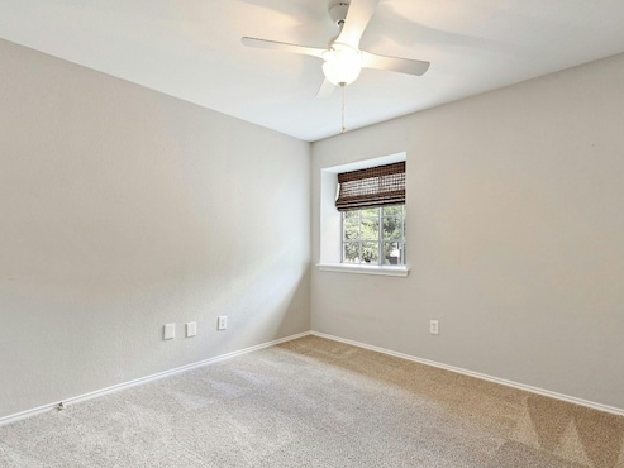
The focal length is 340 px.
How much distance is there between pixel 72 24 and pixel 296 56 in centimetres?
122

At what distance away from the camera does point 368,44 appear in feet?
6.78

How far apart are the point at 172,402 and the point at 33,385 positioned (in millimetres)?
809

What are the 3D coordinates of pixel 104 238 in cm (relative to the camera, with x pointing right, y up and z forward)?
(-144, -3, 258)

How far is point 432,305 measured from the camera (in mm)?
2899

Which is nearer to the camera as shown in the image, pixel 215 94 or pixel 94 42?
pixel 94 42

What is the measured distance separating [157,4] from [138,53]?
0.55 m

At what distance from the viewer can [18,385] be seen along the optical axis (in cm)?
224

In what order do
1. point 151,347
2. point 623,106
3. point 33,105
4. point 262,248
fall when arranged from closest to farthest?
point 623,106, point 33,105, point 151,347, point 262,248

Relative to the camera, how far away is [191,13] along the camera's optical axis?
1.89 m

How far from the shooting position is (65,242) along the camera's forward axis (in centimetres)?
242

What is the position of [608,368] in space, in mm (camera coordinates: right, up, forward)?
(1882, -855, 1991)

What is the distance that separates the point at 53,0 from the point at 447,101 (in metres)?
2.58

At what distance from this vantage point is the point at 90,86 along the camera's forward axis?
2525 mm

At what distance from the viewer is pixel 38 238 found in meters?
2.33

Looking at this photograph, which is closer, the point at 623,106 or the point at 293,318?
the point at 623,106

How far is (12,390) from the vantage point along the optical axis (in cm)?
222

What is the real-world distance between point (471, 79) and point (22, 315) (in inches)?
130

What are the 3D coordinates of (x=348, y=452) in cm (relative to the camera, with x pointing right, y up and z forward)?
(20, -112, 174)

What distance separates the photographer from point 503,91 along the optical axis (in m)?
2.49

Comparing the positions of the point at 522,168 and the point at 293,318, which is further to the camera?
the point at 293,318

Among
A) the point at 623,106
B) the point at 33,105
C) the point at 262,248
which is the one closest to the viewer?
the point at 623,106

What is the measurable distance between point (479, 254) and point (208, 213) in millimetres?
2315
